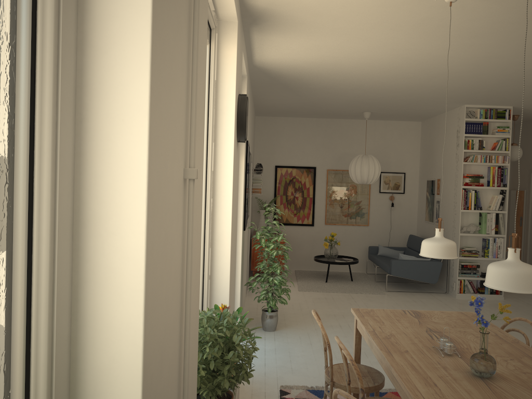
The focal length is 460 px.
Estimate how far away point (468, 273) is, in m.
7.034
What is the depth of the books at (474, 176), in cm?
700.9
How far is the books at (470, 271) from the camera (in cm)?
702.9
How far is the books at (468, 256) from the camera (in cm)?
700.7
